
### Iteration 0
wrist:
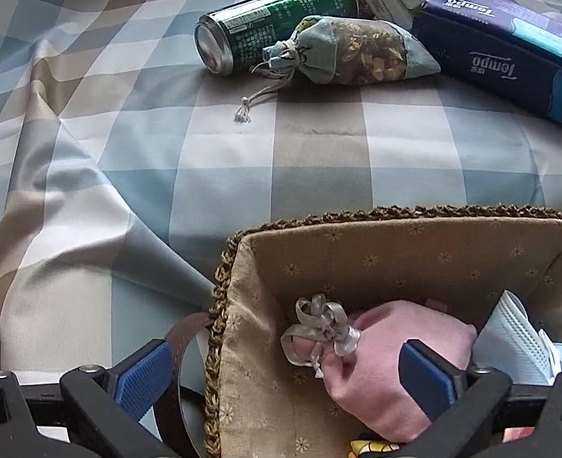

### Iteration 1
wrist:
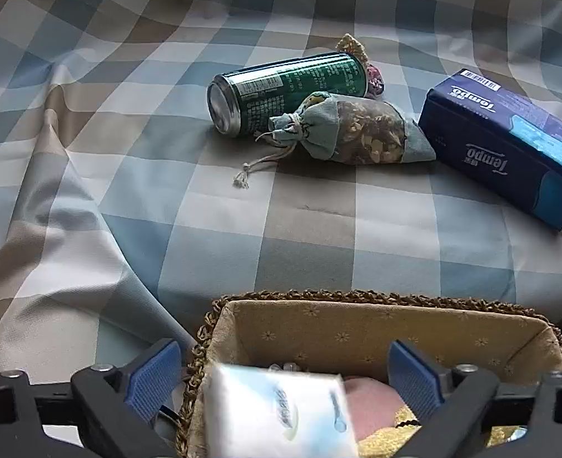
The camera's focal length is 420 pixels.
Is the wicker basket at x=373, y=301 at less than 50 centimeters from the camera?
yep
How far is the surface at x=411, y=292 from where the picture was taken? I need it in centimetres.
From the viewpoint of this photo, the surface at x=411, y=292 is 26.5 centimeters away.
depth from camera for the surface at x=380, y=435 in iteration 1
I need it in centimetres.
The distance between the lens and the surface at x=380, y=435 in iteration 1 is 19.4 centimeters.
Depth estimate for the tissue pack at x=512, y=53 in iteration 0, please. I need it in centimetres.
From where the picture was taken, the tissue pack at x=512, y=53 in iteration 0 is about 26.3 centimeters away.
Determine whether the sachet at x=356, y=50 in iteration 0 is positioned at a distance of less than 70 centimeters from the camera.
yep
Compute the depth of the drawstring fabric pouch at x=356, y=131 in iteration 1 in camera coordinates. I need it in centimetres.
From where the picture was taken, the drawstring fabric pouch at x=356, y=131 in iteration 1 is about 31.4 centimeters away.
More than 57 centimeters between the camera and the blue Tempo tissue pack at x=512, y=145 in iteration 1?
nope
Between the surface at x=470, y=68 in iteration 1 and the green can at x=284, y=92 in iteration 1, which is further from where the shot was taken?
Checking the green can at x=284, y=92 in iteration 1 against the surface at x=470, y=68 in iteration 1, the farther from the camera turns out to be the surface at x=470, y=68 in iteration 1.
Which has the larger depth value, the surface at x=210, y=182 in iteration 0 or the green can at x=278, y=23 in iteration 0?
Of the surface at x=210, y=182 in iteration 0 and the green can at x=278, y=23 in iteration 0, the one sitting further away is the green can at x=278, y=23 in iteration 0.
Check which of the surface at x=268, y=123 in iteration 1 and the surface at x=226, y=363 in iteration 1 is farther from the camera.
Between the surface at x=268, y=123 in iteration 1 and the surface at x=226, y=363 in iteration 1, the greater distance from the camera belongs to the surface at x=268, y=123 in iteration 1.
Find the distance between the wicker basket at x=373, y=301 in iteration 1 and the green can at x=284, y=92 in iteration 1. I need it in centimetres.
The distance of the wicker basket at x=373, y=301 in iteration 1 from the green can at x=284, y=92 in iteration 1 is about 18.7 centimeters.
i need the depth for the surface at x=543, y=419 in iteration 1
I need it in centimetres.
The surface at x=543, y=419 in iteration 1 lies at roughly 6.5 centimeters from the camera.
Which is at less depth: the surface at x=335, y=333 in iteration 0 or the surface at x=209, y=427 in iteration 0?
Looking at the surface at x=335, y=333 in iteration 0 and the surface at x=209, y=427 in iteration 0, what sits nearer the lens is the surface at x=209, y=427 in iteration 0.
